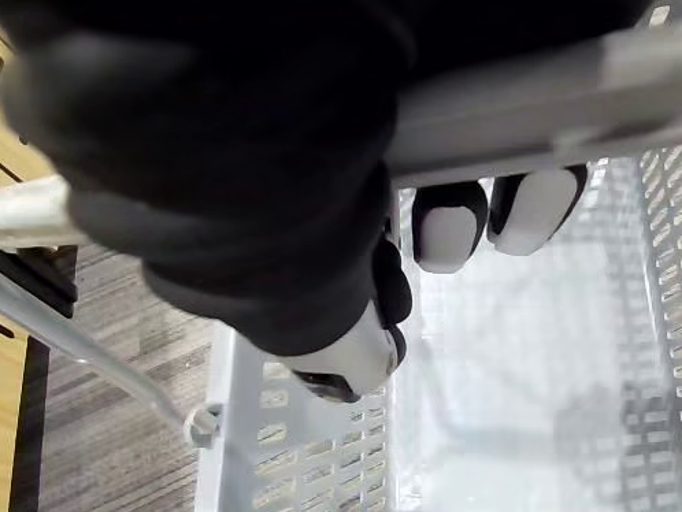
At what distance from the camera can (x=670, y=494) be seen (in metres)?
0.246

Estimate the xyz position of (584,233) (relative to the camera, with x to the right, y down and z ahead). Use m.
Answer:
(0.178, -0.017, 0.294)

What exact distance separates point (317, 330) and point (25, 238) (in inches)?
2.65

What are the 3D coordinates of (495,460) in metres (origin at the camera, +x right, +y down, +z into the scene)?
(0.107, 0.142, 0.275)

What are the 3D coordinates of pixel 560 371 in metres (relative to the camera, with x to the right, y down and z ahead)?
(0.153, 0.081, 0.276)

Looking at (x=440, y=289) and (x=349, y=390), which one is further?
(x=440, y=289)

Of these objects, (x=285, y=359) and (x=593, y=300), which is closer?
(x=285, y=359)

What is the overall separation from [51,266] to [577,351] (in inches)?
39.95

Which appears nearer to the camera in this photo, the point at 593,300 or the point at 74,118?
the point at 74,118

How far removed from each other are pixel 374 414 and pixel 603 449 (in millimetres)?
154

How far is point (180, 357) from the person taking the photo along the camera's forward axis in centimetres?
77.4

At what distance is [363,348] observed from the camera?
8.7cm

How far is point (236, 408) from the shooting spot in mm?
177

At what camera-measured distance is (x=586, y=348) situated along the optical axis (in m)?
0.274

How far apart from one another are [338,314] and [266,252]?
2.3 cm

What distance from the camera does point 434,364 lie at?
0.306m

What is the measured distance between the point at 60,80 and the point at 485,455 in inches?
12.25

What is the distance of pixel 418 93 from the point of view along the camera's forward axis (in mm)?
62

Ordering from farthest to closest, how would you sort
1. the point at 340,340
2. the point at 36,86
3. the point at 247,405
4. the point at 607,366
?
1. the point at 607,366
2. the point at 247,405
3. the point at 340,340
4. the point at 36,86

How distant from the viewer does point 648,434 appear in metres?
0.253

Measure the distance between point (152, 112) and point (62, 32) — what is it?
0.010m

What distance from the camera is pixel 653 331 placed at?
263mm

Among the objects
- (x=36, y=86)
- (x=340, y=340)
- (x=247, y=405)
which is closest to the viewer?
(x=36, y=86)
